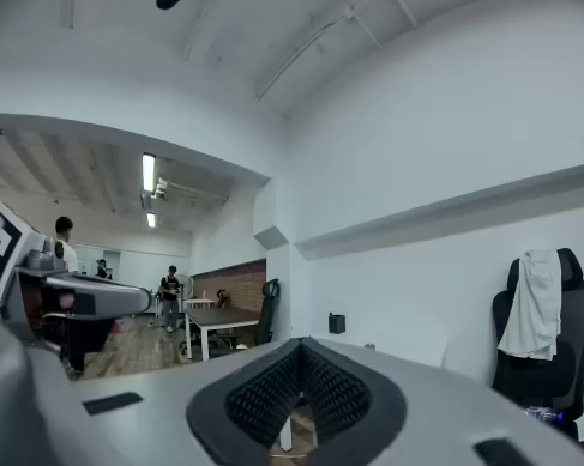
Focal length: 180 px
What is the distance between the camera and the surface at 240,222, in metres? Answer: Approximately 2.776 metres.
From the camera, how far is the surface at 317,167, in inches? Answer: Approximately 60.1 inches.
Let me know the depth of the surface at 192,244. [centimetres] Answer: Approximately 587.1 centimetres.
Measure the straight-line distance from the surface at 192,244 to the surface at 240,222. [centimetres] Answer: Approximately 411.4 centimetres.
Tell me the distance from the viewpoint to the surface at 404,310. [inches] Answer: Approximately 36.4 inches.
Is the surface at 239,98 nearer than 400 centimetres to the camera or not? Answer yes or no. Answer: Yes.
